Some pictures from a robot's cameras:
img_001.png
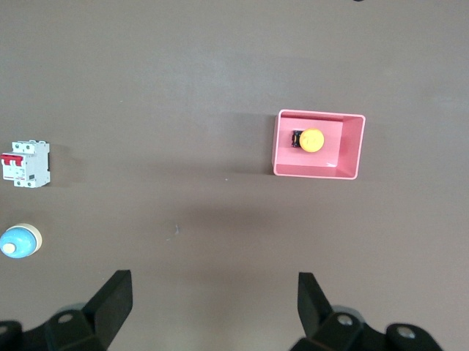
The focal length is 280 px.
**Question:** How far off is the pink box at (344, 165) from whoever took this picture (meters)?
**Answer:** 0.520m

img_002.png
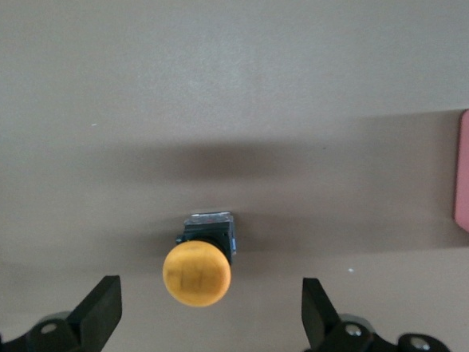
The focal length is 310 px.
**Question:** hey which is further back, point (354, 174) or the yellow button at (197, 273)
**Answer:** Point (354, 174)

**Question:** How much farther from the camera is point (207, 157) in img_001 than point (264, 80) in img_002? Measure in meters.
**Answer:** 0.303m

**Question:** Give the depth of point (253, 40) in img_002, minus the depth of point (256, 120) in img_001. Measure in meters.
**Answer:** -0.300m

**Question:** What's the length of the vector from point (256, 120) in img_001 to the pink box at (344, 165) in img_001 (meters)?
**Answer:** 0.182m

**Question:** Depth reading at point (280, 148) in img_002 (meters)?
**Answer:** 0.240m

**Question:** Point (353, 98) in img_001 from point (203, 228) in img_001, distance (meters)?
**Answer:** 0.380m

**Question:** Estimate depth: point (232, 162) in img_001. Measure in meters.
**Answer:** 0.538m

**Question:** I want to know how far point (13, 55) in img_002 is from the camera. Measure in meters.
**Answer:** 0.225m

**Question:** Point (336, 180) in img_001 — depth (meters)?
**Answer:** 0.554m

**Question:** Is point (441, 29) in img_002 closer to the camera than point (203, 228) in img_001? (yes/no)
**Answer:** Yes

